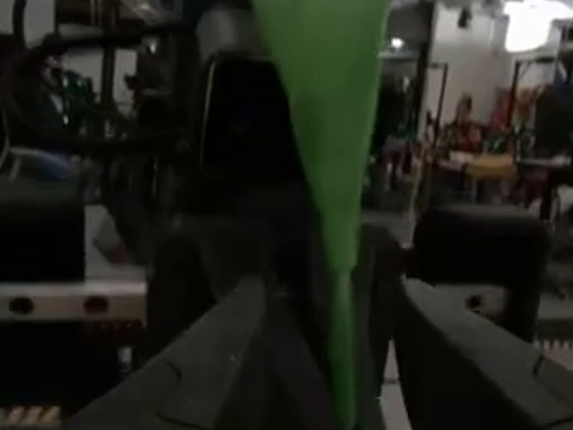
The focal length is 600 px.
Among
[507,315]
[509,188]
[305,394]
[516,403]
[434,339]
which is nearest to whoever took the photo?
[516,403]

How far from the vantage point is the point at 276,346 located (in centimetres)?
13.2

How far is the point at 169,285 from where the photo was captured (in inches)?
6.53

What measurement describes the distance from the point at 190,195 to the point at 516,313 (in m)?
0.117

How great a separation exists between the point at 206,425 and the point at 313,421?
0.200 ft

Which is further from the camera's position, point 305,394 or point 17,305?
point 17,305

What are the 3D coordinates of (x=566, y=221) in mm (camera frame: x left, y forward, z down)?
(-2155, 4616, 49)

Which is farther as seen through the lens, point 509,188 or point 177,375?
point 509,188

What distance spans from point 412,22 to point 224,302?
5.734 metres

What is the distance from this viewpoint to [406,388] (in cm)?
10.1

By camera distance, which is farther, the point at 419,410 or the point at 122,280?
the point at 122,280

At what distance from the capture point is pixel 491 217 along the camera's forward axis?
0.203 metres

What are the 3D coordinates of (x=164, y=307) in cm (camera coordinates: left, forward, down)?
(3.4, 16.7, 2.6)

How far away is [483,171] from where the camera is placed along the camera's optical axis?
15.658ft

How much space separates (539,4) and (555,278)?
8.080ft

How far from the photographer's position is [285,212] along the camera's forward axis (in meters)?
0.191

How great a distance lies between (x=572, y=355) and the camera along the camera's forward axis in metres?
3.270

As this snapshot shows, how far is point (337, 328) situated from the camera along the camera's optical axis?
5.21 inches

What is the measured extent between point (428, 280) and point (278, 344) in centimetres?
8.9

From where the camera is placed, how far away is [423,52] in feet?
17.826

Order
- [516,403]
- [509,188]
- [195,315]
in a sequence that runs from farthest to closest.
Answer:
[509,188] > [195,315] > [516,403]

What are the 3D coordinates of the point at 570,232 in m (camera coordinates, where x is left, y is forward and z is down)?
(-2.185, 4.622, 0.134)
